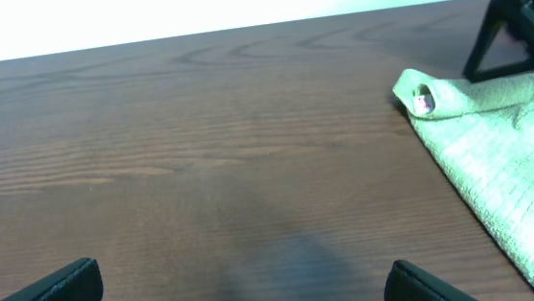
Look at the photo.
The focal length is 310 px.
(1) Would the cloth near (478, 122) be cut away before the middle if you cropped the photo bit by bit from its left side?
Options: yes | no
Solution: no
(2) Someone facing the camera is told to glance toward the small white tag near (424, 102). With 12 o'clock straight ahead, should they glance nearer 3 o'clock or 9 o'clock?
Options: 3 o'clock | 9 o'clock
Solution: 9 o'clock
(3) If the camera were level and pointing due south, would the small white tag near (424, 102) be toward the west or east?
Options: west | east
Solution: west
